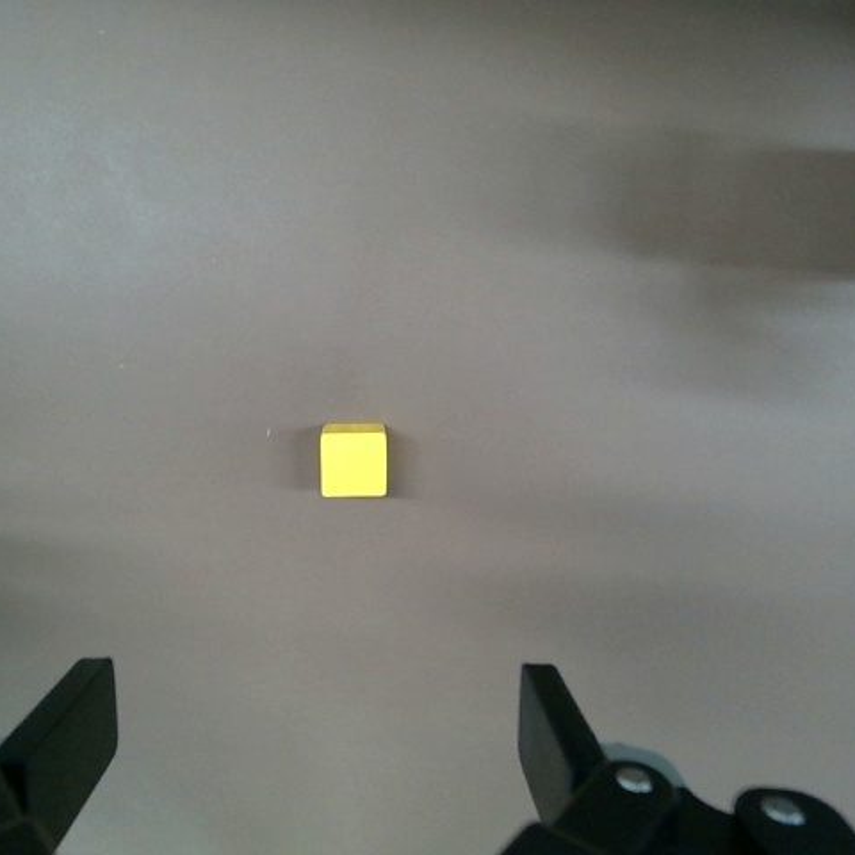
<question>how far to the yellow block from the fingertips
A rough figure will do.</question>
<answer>36cm.</answer>
